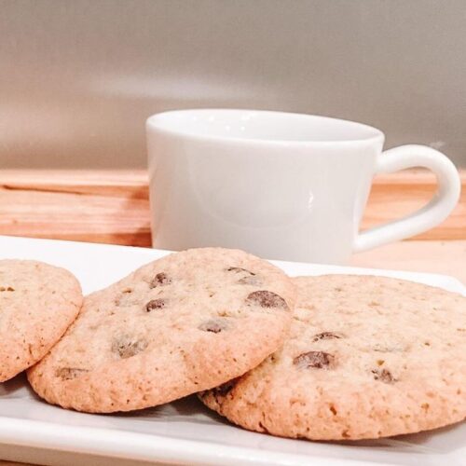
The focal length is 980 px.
What would a ruler say the chocolate chip at 314,360 is, lengthwise? 11 mm
How long is the mug rim from one end to the other? 86 mm
Check which of the chocolate chip cookie at 168,332 and the mug rim is farther from the camera. the mug rim
ok so the white ceramic mug or the mug handle, which is the big one the white ceramic mug
How wide is the mug handle where the fingers would close on it? 31 mm
